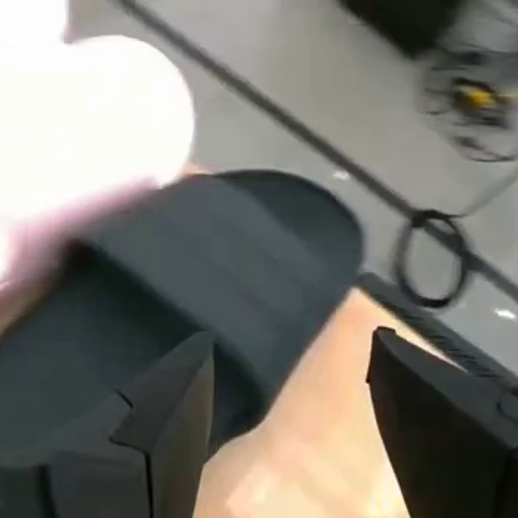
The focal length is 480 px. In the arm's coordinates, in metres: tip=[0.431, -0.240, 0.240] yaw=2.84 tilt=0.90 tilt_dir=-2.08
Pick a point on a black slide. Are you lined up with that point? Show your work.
Black slide: at (184, 298)
Going straight down, the gripper lands at: (217, 421)
Offset right in the picture ≈ -0.018 m
Offset up in the picture ≈ 0.040 m
Picture right, in the arm's axes = (cos(yaw), sin(yaw)) = (cos(2.84), sin(2.84)) = (-0.955, 0.297)
Picture up, in the arm's axes = (-sin(yaw), cos(yaw)) = (-0.297, -0.955)
Move = offset right * picture right + offset up * picture up = -0.018 * (-0.955, 0.297) + 0.040 * (-0.297, -0.955) = (0.005, -0.044) m
Target = tip + move = (0.431, -0.240) + (0.005, -0.044) = (0.436, -0.284) m
Length of the move = sqrt(0.005^2 + (-0.044)^2) = 0.044 m
Lined up (within 0.02 m)? 0.044 >= 0.02, so no
